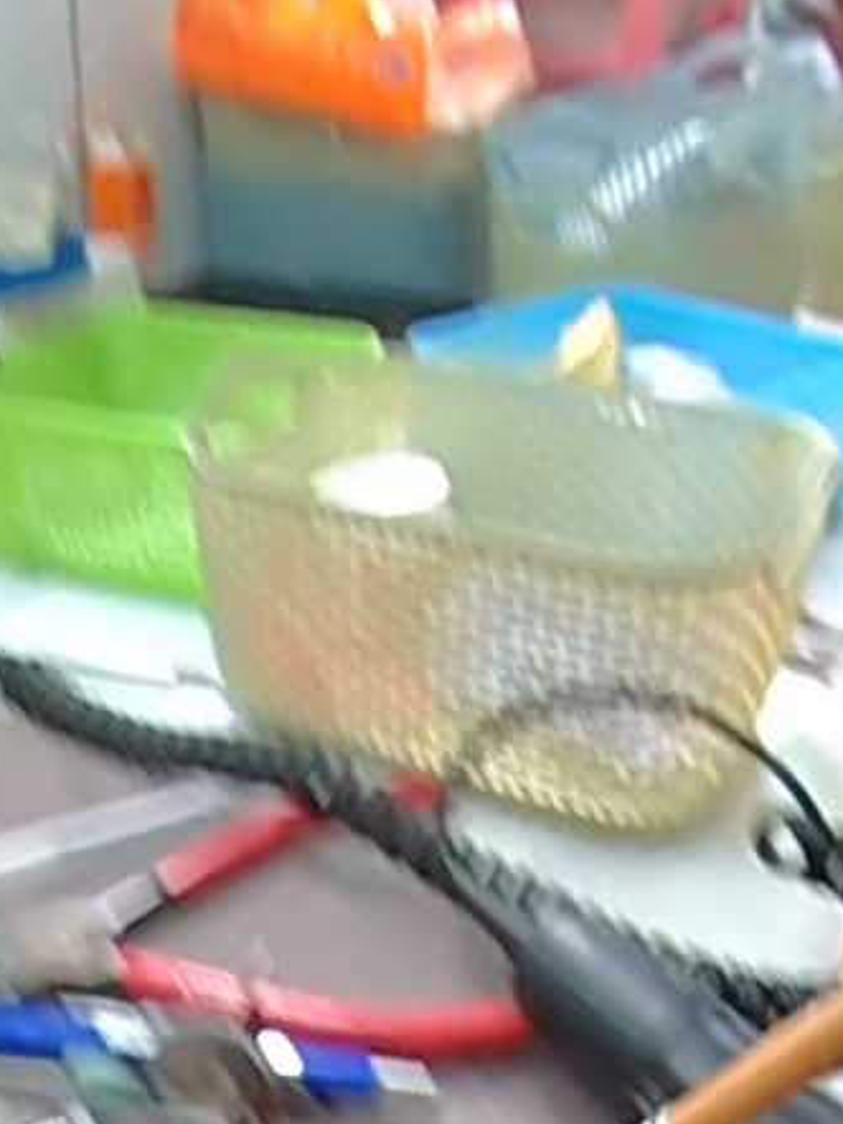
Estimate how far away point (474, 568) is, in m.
0.378
